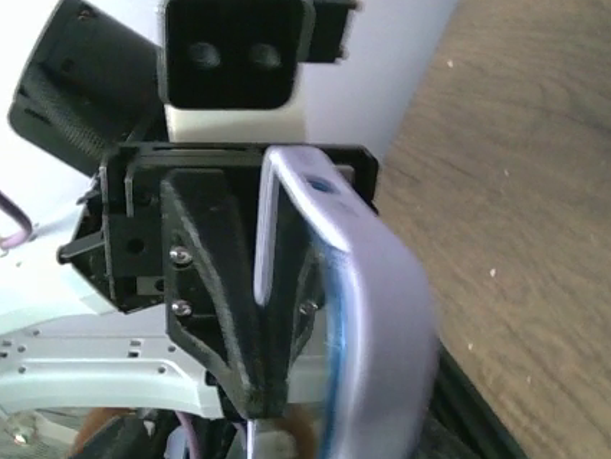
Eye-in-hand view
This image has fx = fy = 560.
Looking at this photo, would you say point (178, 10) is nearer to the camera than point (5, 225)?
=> yes
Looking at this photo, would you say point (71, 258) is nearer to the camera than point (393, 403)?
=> no
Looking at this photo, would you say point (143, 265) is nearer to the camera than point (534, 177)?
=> yes
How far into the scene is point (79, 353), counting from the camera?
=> 40.7 centimeters
